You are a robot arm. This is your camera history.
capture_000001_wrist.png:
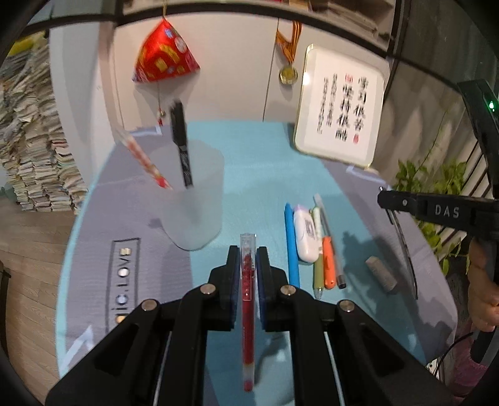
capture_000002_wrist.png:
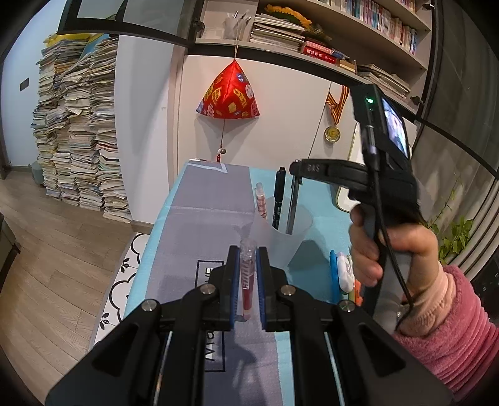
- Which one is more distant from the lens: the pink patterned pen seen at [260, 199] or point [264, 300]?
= pink patterned pen seen at [260, 199]
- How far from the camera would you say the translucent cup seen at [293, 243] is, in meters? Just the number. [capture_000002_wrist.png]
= 0.229
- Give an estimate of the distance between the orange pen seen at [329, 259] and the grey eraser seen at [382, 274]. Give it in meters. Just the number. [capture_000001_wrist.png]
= 0.081
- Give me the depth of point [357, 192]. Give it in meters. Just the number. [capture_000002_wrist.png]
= 0.129
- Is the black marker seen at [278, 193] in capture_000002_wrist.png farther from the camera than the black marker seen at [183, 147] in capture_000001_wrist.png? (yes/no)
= Yes.
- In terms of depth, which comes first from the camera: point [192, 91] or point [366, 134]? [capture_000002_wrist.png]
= point [366, 134]
